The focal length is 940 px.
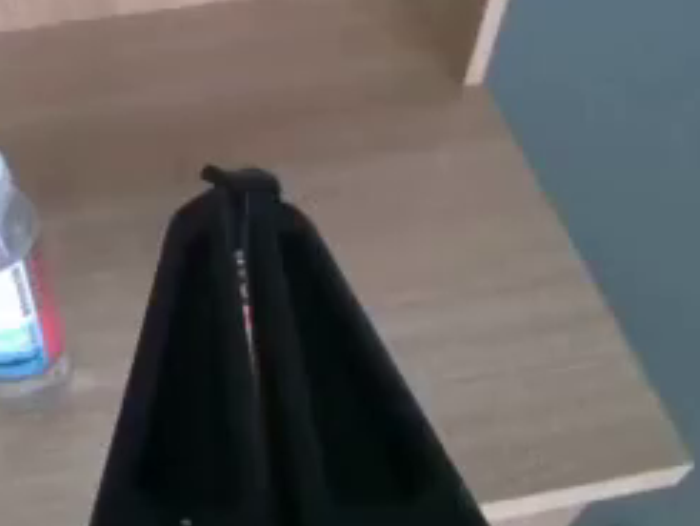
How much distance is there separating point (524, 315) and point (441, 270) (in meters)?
0.062

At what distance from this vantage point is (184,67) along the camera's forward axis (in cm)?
75.7

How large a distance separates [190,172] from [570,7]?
4.955 feet

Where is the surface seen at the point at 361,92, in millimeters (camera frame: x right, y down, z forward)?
(6, -137, 766)

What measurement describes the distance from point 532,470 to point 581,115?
134.0 centimetres

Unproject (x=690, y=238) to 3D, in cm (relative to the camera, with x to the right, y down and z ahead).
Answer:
(55.0, -4.0, 169.8)

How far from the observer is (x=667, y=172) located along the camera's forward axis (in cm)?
178.3

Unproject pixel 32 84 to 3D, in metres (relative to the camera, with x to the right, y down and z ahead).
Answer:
(-0.255, -0.145, 0.721)

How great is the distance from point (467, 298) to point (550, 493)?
0.462 ft

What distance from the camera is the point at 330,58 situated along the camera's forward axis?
0.786 meters

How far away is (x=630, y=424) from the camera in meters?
0.627

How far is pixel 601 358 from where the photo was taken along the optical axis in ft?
2.138

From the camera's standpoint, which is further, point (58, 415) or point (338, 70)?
point (338, 70)

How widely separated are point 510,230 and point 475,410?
0.496ft

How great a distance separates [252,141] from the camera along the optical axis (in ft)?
2.363

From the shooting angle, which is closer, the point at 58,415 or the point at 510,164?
the point at 58,415

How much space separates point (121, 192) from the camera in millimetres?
674

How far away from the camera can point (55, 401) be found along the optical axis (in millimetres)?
561

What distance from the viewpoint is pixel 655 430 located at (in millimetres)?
625

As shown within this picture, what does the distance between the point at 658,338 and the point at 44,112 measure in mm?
1132
